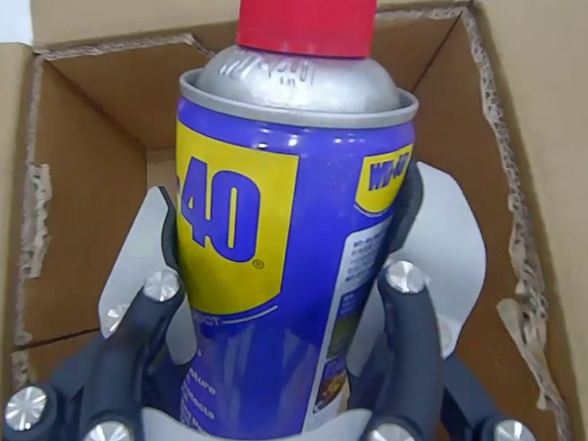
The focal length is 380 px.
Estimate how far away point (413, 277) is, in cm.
8.6
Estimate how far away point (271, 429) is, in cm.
11.8
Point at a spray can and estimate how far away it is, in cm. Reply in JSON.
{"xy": [296, 134], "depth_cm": 8.6}
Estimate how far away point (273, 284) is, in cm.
10.0
